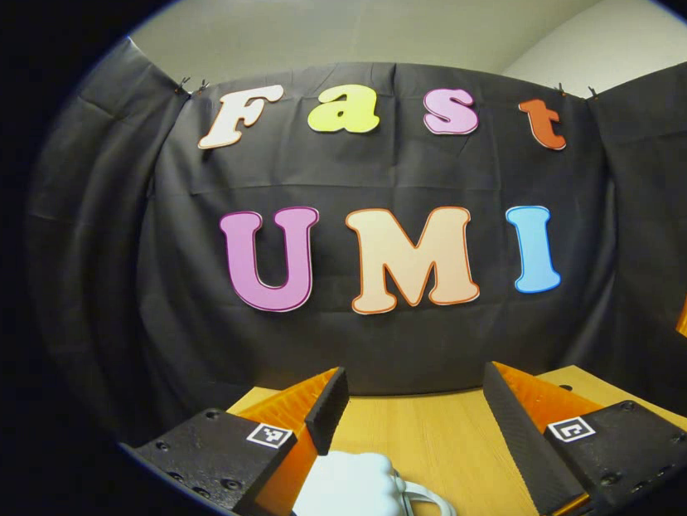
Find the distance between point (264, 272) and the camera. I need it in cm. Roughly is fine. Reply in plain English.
The z-distance from the camera to point (264, 272) is 73 cm.
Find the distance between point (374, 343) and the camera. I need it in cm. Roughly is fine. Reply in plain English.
The z-distance from the camera to point (374, 343) is 69 cm.
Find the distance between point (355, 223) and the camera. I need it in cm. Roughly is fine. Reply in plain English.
The z-distance from the camera to point (355, 223) is 68 cm.
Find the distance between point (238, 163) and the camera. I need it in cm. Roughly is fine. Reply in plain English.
The z-distance from the camera to point (238, 163) is 74 cm.
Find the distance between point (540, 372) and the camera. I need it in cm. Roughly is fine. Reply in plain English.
The z-distance from the camera to point (540, 372) is 61 cm.
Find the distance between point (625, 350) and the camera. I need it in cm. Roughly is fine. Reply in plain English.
The z-distance from the camera to point (625, 350) is 42 cm.
